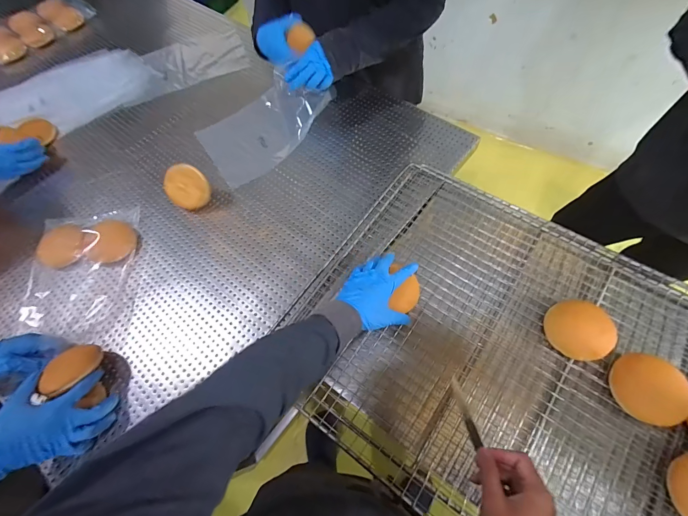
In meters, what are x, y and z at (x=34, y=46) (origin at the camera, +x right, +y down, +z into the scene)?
(-0.999, -0.681, 1.045)

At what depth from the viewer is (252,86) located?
960 millimetres

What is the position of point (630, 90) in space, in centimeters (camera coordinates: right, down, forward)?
(119.3, -69.5, 134.7)

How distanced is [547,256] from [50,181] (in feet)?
3.98

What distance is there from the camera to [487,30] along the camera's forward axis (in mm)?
1455

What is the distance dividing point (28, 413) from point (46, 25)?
4.127 feet

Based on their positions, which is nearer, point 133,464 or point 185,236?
point 133,464

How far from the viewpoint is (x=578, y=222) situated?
0.86 metres

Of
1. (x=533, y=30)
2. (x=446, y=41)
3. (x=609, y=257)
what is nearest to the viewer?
(x=609, y=257)

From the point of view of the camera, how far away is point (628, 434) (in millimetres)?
488

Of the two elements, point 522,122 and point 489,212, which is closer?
point 489,212

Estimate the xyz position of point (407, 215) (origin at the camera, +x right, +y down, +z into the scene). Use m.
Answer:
(0.138, -0.092, 0.698)

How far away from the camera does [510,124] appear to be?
1.74m

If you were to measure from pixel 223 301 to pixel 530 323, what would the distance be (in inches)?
22.88

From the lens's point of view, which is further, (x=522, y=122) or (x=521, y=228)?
(x=522, y=122)

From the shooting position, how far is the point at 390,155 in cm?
78.5

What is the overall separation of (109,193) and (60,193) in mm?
180

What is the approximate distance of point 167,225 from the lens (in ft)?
2.49

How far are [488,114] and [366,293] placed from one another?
1.64m

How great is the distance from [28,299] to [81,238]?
0.16 m

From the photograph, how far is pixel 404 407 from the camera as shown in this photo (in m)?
0.53

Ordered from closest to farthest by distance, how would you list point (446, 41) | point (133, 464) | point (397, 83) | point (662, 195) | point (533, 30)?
point (133, 464)
point (662, 195)
point (397, 83)
point (533, 30)
point (446, 41)

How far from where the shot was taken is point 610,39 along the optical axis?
1.27 meters
